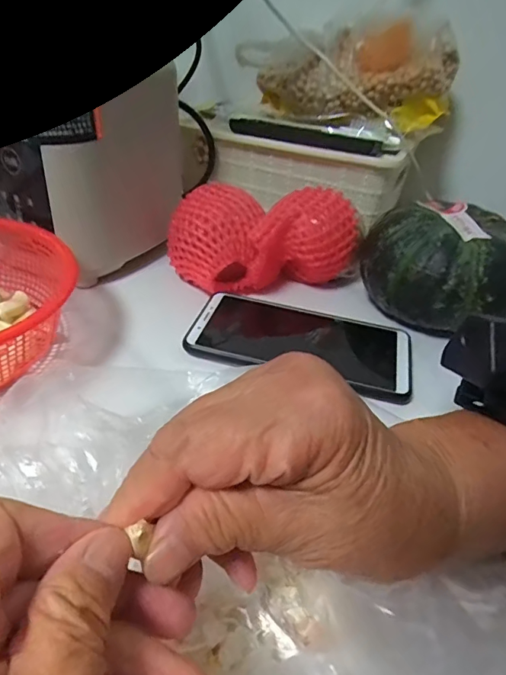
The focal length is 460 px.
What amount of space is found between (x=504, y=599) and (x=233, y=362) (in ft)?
0.623

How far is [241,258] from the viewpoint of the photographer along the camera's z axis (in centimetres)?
36.4

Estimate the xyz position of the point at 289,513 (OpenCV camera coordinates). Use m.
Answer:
(0.011, 0.053, 0.138)

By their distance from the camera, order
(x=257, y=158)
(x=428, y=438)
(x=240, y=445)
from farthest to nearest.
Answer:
1. (x=257, y=158)
2. (x=428, y=438)
3. (x=240, y=445)

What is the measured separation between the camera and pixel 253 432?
12.7 centimetres

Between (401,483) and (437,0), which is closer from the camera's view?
(401,483)

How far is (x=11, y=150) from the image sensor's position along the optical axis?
1.034 feet

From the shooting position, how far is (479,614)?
17.8 centimetres

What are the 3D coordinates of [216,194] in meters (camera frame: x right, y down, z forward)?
(-0.030, -0.116, 0.376)

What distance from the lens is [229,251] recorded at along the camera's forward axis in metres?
0.359

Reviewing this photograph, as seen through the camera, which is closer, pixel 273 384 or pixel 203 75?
pixel 273 384

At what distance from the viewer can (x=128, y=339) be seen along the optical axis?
33.1 cm

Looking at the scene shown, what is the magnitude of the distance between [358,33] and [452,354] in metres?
0.345

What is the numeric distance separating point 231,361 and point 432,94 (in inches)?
12.45

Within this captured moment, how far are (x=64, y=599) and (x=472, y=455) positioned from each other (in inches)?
5.86

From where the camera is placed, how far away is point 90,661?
9.8cm

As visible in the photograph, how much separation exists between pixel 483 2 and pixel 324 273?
266mm

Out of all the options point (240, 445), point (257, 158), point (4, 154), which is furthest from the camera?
point (257, 158)

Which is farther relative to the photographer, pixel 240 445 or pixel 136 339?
pixel 136 339

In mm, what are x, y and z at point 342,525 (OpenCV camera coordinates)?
(26, 55, 135)

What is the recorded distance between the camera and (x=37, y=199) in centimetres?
32.8

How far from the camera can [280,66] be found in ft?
1.517

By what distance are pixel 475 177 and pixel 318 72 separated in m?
0.197
